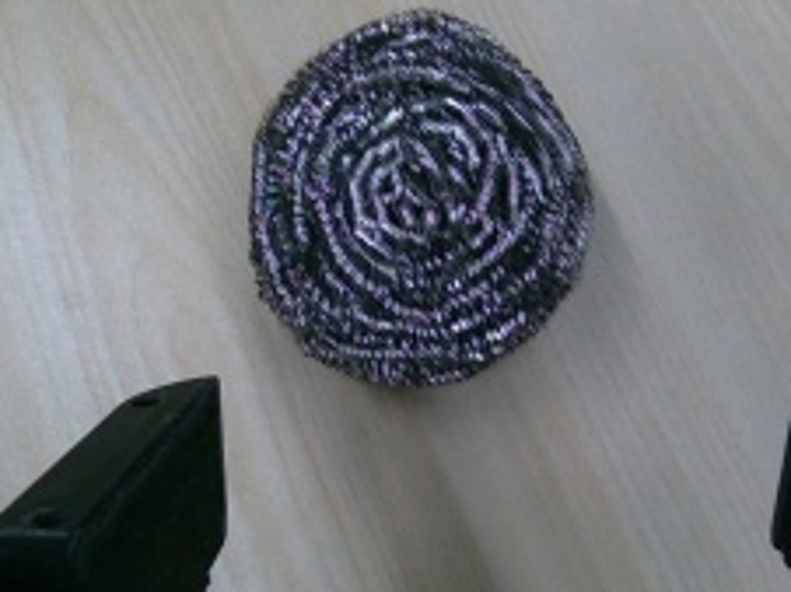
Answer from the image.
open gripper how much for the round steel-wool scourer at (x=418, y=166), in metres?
Around 0.056 m, I'd say.
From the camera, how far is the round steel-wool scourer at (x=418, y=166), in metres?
0.120 m.
